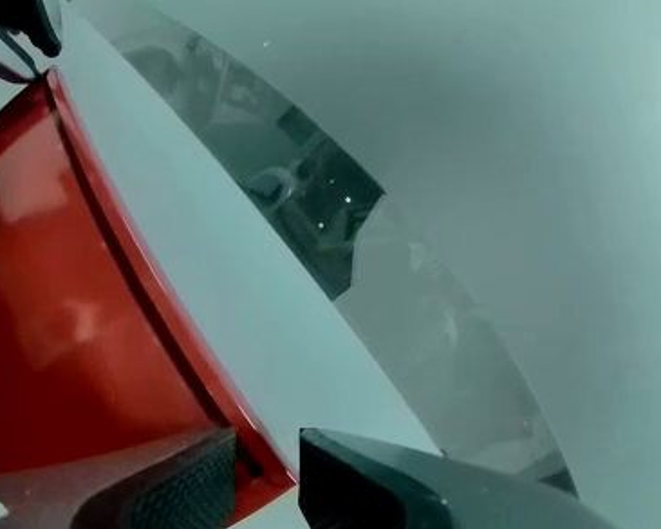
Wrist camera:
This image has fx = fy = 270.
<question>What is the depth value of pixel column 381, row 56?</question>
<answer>approximately 0.11 meters</answer>
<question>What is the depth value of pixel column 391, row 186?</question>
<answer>approximately 0.12 meters</answer>
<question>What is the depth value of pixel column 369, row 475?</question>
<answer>approximately 0.06 meters</answer>
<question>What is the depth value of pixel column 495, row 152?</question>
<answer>approximately 0.10 meters</answer>
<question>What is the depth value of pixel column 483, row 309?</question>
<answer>approximately 0.11 meters</answer>
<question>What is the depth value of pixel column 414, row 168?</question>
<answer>approximately 0.11 meters</answer>
